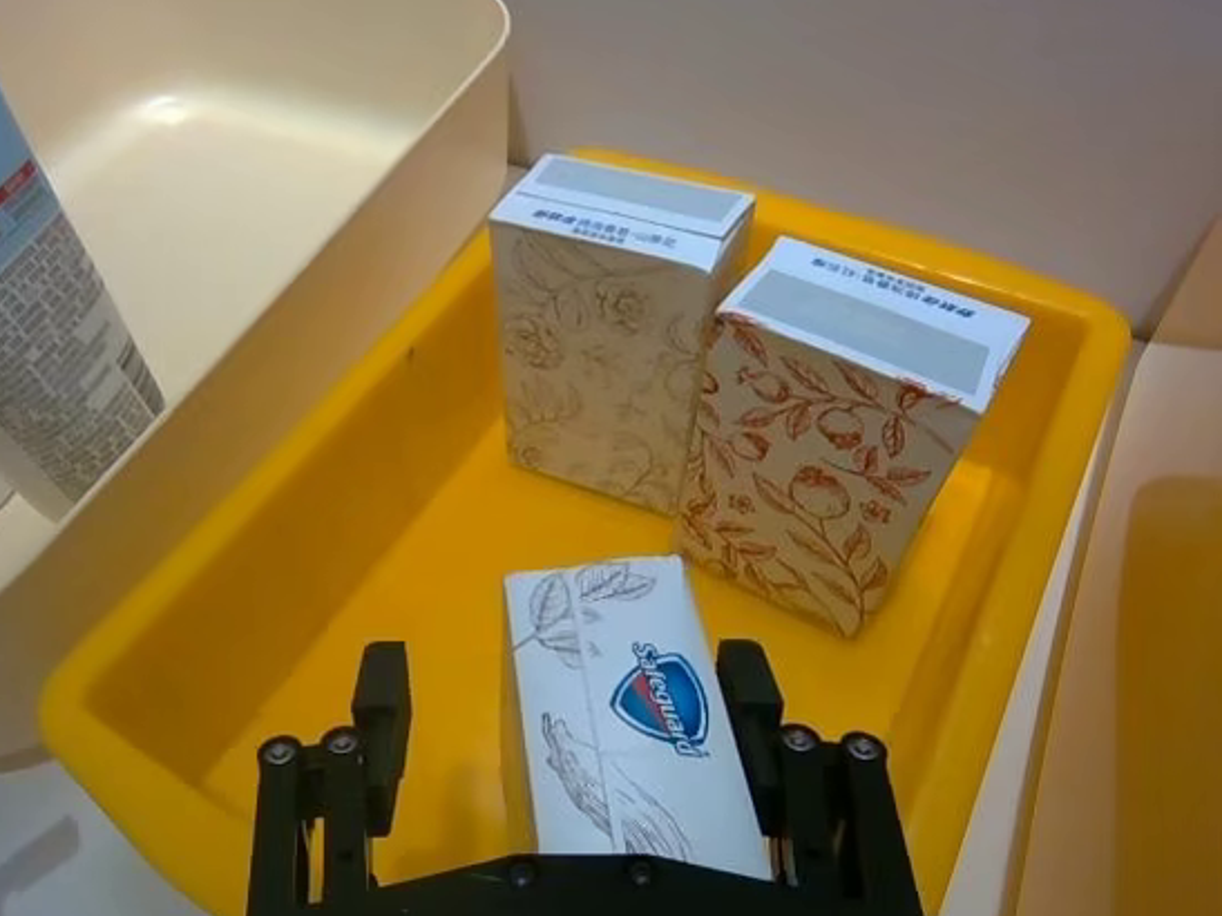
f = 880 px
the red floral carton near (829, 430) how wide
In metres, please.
The real width of the red floral carton near (829, 430) is roughly 0.061 metres.
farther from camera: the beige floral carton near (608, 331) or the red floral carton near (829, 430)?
From the camera's viewpoint, the farther of the beige floral carton near (608, 331) and the red floral carton near (829, 430) is the beige floral carton.
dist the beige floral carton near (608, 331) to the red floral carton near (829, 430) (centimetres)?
The estimated distance from the red floral carton near (829, 430) to the beige floral carton near (608, 331) is 6.6 centimetres.
